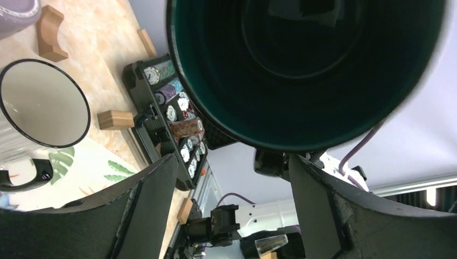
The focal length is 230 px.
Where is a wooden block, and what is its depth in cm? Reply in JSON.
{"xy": [115, 120], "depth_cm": 41.1}
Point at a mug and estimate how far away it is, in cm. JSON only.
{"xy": [44, 114], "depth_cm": 26.6}
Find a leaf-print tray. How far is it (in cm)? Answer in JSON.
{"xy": [89, 168], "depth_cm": 36.4}
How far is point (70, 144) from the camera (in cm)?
23.3
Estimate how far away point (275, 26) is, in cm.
13.7
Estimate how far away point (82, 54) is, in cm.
41.2
